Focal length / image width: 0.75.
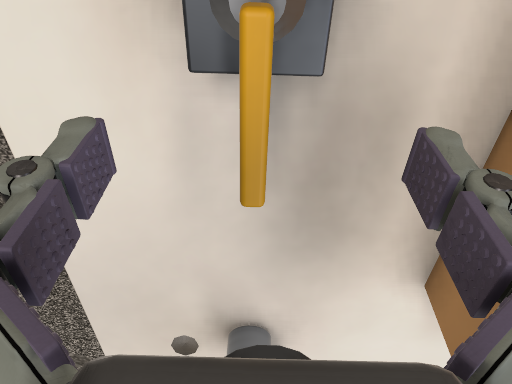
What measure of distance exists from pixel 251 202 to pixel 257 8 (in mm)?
85

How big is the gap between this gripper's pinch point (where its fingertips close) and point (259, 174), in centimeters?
3.3

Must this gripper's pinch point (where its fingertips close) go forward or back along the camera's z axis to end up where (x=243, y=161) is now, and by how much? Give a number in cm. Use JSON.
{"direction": "forward", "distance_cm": 2.8}

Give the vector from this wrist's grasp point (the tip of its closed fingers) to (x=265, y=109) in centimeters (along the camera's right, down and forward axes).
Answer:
(0.2, -1.6, 1.2)

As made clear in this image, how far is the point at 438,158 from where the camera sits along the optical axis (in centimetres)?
11.8

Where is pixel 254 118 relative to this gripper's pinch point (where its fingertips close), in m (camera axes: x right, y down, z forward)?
(-0.002, -0.013, 0.014)

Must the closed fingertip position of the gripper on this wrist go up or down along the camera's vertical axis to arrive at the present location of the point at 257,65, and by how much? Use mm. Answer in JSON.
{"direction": "up", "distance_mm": 30}

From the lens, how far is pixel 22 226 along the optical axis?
0.298 feet

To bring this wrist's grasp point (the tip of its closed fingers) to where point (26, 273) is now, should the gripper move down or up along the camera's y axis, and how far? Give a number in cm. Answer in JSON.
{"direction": "down", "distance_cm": 3.5}

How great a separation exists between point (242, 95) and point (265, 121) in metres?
0.01

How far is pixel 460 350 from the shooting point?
0.230 ft

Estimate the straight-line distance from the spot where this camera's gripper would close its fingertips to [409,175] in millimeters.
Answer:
54

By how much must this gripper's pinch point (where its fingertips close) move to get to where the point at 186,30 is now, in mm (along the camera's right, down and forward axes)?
(-30, -50, 20)

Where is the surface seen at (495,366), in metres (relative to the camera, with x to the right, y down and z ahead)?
(0.042, 0.031, 0.068)

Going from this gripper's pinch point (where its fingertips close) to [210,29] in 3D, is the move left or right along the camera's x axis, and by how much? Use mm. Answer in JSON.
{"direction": "left", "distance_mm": 20}

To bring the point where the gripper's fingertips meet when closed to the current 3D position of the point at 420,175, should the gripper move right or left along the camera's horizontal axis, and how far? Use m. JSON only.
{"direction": "right", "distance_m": 0.053}

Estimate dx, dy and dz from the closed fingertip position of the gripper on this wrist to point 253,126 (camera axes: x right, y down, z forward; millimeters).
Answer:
(-3, -11, 17)

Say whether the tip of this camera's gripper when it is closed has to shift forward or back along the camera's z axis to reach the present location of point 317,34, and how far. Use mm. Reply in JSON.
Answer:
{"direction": "forward", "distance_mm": 19}

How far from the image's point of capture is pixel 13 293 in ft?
0.25
